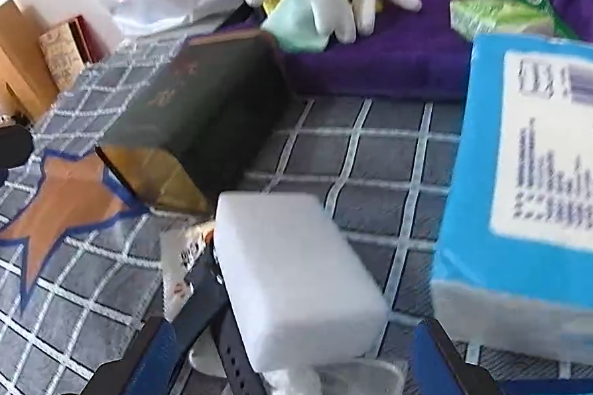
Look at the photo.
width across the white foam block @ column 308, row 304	5.2 cm
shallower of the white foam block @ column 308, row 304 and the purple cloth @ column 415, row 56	the white foam block
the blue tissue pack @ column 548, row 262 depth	11.2 cm
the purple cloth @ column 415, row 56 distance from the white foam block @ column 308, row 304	17.5 cm
